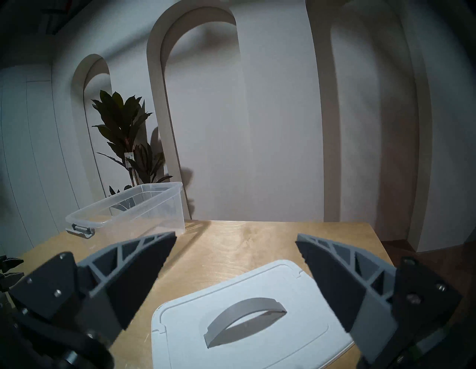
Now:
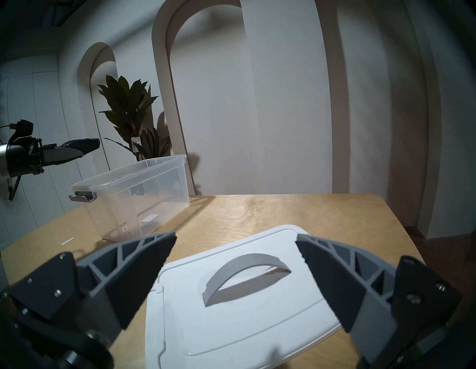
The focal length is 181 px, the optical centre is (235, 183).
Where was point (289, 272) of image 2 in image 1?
[285, 312]
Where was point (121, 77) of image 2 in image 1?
[115, 93]
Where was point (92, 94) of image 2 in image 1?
[85, 106]
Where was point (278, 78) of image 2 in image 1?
[272, 98]
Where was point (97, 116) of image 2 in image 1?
[89, 129]
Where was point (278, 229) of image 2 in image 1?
[274, 265]
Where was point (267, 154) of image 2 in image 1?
[261, 171]
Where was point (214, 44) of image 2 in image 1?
[209, 62]
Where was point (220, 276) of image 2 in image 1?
[221, 322]
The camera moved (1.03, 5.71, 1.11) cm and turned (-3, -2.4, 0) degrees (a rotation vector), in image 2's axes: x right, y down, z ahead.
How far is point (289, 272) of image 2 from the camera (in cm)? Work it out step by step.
Match in image 1: (285, 312)
Lens distortion: too large to triangulate
Depth ≈ 24.9 cm
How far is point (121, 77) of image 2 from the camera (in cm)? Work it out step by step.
Match in image 1: (115, 93)
Lens distortion: too large to triangulate
Depth ≈ 114.7 cm
